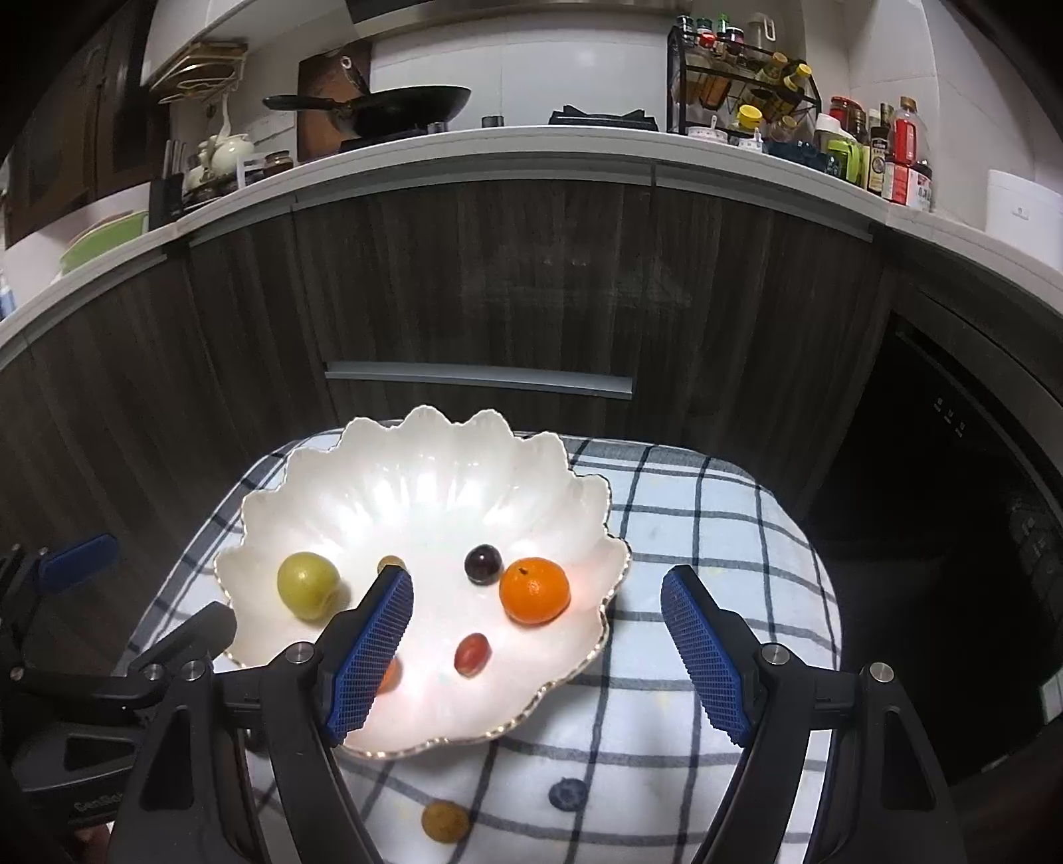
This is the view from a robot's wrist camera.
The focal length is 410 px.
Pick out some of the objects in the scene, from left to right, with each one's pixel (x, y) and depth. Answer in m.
1. green jujube fruit: [307, 581], 0.235 m
2. white scalloped bowl: [427, 489], 0.353 m
3. red grape: [472, 654], 0.232 m
4. dark purple grape: [483, 565], 0.281 m
5. blueberry: [569, 794], 0.167 m

